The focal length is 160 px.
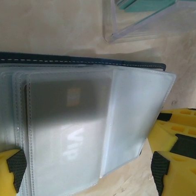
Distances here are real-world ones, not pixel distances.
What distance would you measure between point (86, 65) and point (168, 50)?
100mm

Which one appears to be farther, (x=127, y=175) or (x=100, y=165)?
(x=127, y=175)

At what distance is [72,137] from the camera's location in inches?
4.05

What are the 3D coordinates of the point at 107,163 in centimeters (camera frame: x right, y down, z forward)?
(0.8, 5.6, 13.8)

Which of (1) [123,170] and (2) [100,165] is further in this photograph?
(1) [123,170]

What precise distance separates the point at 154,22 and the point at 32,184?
0.150 m

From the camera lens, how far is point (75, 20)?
0.307 feet

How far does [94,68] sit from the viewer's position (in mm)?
101

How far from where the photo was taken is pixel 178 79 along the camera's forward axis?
19.5cm

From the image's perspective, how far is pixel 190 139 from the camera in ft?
0.407

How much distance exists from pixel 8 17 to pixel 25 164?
0.081m

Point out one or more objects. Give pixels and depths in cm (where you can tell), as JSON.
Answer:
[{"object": "teal card", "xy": [146, 4]}, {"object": "clear sleeves", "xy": [130, 122]}, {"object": "pale card", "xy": [67, 102], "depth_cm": 9.3}, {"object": "clear tray", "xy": [142, 30]}]

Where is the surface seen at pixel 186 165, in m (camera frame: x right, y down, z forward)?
(0.039, 0.030, 0.073)

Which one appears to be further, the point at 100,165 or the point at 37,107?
the point at 100,165

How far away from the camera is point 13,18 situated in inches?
2.90

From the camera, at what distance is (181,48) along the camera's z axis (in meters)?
0.177

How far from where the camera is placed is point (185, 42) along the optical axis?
179mm

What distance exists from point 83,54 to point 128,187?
0.588 ft
